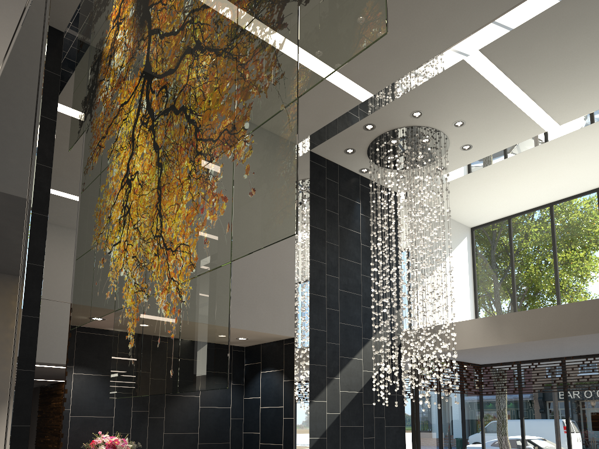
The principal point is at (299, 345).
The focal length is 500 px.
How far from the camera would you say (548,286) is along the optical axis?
32.9 feet

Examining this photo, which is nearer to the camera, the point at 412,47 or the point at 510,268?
the point at 412,47

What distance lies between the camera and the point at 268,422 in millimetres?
7828

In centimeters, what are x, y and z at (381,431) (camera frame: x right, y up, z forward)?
(141, -148, 864)

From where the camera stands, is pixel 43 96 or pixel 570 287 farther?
pixel 570 287

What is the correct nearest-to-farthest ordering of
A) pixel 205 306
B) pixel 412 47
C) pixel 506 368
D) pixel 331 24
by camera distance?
pixel 331 24
pixel 205 306
pixel 412 47
pixel 506 368

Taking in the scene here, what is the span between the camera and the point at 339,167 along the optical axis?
342 inches

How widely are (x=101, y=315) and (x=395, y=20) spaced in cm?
469

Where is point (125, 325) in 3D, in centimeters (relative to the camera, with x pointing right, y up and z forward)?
(-107, 12, 310)

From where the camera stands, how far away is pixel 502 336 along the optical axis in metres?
8.18

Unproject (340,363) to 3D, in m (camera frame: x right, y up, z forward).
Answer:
(0.67, -0.29, 8.16)

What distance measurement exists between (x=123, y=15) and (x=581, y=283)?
351 inches

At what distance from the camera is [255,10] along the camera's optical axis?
2324mm

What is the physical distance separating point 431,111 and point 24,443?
670 centimetres

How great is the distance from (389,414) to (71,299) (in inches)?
218

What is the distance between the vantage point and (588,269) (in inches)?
374

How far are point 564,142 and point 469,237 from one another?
350 centimetres

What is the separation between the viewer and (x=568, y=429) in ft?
30.9

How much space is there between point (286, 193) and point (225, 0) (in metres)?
1.32

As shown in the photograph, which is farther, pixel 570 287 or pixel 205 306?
pixel 570 287

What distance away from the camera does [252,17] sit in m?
2.33

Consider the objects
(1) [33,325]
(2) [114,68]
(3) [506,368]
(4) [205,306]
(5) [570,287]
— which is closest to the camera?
(4) [205,306]

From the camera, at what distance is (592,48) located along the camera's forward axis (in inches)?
236
